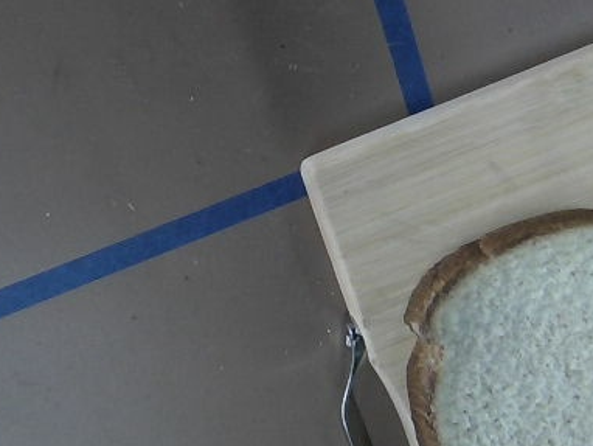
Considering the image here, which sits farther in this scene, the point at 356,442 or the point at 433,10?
the point at 356,442

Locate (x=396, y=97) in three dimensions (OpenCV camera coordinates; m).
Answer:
(0.035, -0.045, 0.258)

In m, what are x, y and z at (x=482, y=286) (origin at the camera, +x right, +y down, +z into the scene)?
(0.064, 0.022, 0.254)

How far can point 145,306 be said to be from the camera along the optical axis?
25.9 cm

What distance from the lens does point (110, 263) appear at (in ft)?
0.829

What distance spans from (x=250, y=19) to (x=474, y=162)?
92 mm

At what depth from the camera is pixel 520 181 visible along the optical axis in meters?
0.259

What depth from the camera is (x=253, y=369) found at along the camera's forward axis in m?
0.273

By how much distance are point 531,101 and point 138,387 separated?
175 mm

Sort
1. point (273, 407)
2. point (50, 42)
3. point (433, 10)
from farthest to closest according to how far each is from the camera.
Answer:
point (273, 407) > point (433, 10) > point (50, 42)

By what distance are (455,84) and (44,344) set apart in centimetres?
17.5

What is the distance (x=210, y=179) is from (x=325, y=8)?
7.0 cm

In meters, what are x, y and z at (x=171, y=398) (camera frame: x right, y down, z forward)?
(-0.047, 0.067, 0.269)

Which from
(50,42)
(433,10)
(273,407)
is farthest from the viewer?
(273,407)

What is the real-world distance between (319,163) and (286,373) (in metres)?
0.084

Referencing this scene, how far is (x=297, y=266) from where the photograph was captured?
266 millimetres

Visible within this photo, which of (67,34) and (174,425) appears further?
(174,425)

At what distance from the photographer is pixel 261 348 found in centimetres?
27.1

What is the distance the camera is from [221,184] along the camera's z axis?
0.253 meters

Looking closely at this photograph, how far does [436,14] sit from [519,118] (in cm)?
4.6

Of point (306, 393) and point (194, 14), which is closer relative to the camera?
point (194, 14)

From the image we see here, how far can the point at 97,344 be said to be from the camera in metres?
0.259

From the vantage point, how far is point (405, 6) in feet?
0.823
